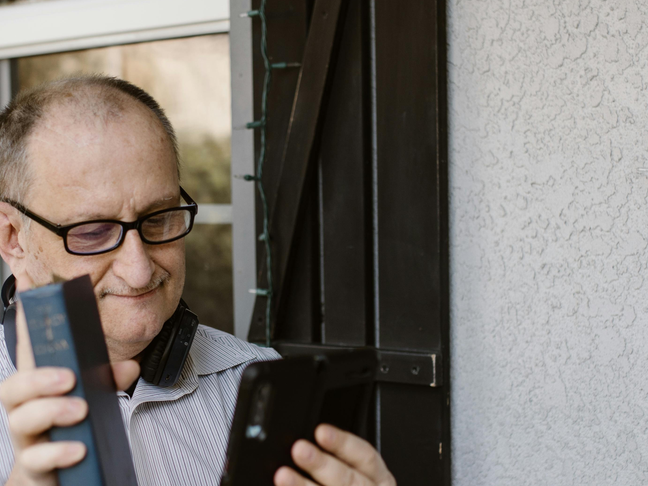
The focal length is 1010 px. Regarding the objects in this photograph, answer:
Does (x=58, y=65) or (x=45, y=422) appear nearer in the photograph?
(x=45, y=422)

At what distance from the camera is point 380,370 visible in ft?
5.85

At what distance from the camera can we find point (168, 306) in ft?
4.35

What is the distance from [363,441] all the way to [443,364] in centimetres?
76

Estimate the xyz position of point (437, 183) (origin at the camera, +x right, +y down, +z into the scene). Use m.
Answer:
(0.19, -0.10, 1.73)

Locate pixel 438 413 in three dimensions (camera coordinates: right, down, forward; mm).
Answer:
(193, 293, 1750)

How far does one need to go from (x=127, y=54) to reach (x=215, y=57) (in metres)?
0.25

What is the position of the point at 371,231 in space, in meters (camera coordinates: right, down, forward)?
(0.08, -0.02, 1.81)

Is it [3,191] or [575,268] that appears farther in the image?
[575,268]

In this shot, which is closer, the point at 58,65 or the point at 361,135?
the point at 361,135

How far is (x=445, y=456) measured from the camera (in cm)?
176

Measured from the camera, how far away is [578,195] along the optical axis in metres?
1.68

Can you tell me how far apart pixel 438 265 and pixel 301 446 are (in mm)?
835

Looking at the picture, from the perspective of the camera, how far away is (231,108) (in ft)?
6.39

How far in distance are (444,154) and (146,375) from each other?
67cm

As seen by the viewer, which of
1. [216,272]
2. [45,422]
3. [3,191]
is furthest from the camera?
[216,272]

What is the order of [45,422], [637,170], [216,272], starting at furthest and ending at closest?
[216,272] > [637,170] > [45,422]

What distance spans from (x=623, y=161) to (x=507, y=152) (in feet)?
0.60

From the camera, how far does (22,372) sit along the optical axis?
907 millimetres

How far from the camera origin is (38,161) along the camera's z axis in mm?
1255

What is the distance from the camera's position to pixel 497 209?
174 cm

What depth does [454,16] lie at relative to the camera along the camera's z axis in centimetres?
177

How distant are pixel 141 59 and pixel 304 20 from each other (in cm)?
63
